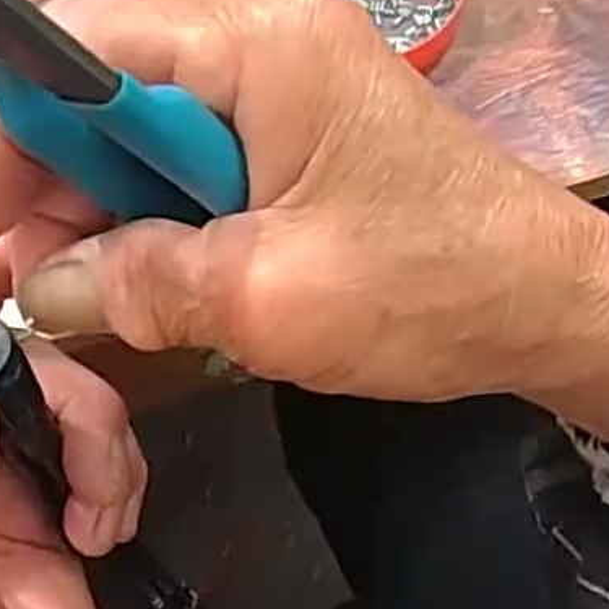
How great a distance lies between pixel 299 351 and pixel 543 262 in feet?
0.148

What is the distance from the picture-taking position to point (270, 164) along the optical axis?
157 mm

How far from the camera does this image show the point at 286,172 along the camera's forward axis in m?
0.156

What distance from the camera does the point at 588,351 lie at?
172 mm

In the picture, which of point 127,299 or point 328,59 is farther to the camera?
point 127,299

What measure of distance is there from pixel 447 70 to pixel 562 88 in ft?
0.151

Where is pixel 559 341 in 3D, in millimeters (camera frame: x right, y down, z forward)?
(47, 7, 169)

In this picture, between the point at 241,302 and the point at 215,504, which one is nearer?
the point at 241,302

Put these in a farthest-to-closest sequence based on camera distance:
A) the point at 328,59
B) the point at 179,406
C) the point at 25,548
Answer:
the point at 179,406 → the point at 25,548 → the point at 328,59

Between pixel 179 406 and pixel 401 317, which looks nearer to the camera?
pixel 401 317

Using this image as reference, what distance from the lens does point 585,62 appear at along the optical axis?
368 millimetres

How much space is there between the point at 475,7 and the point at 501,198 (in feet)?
0.802

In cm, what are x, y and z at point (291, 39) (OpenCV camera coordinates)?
(-0.2, -4.3, 15.1)

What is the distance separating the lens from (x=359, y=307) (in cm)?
15.6

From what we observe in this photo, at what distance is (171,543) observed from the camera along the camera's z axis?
1.060 metres

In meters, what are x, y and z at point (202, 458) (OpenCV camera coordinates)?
(-0.118, 0.178, 1.072)

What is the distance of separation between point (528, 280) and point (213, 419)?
3.053ft

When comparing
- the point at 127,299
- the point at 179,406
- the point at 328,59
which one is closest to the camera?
the point at 328,59

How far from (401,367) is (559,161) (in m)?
0.213

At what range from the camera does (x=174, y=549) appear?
1.059 m

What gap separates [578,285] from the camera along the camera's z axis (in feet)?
0.543

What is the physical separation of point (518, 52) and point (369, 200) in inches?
9.55

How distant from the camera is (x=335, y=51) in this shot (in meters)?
0.153
